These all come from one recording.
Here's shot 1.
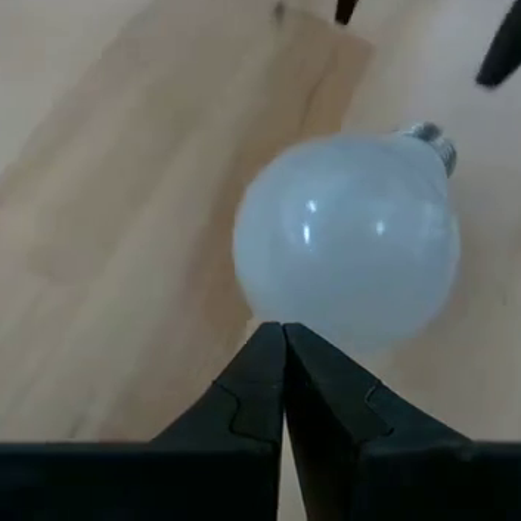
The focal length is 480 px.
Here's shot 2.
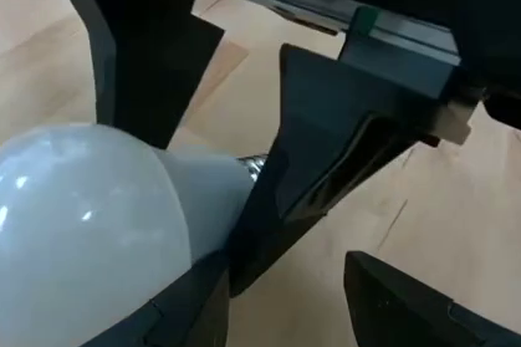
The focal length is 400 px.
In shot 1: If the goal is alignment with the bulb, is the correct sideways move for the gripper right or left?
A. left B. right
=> B
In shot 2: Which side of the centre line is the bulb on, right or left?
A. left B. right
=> A
